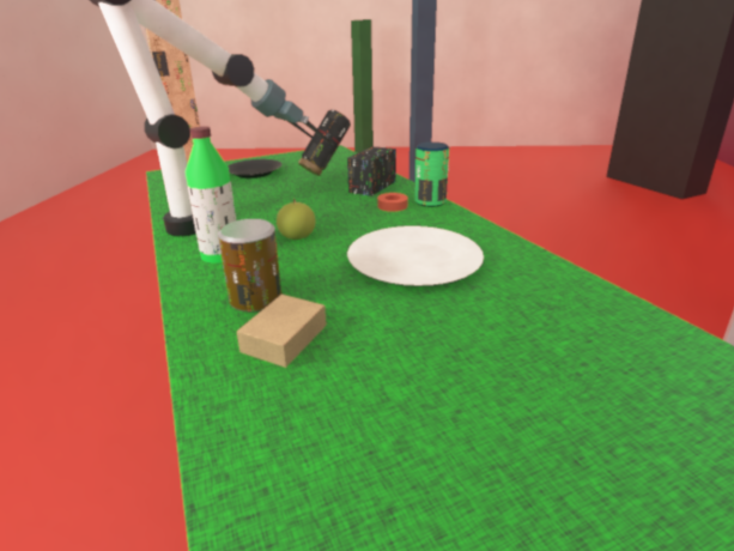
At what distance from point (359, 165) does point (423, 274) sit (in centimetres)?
40.7

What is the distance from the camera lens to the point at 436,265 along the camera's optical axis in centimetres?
74.0

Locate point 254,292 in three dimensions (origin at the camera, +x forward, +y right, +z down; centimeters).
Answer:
(61.8, -14.9, 2.2)

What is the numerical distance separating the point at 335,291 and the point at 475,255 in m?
0.230

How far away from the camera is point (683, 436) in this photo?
0.448m

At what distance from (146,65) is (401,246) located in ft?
1.680

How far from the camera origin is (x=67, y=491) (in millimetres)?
1181

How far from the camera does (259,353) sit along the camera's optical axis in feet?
1.788

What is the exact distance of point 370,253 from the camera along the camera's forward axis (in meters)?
0.773

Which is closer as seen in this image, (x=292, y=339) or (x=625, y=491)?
(x=625, y=491)

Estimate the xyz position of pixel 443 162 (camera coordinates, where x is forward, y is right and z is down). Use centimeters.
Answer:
(93.5, 15.1, -22.5)

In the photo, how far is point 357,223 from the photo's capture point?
0.908 metres

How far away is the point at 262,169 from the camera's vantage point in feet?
4.109

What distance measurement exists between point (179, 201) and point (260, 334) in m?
0.435

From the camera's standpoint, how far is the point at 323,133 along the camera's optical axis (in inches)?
40.62

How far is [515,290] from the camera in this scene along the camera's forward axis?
0.677 meters

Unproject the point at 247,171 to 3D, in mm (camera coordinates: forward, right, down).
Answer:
(1236, -322, -278)

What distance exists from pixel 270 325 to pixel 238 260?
10.0 centimetres

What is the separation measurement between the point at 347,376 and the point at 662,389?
0.319 meters
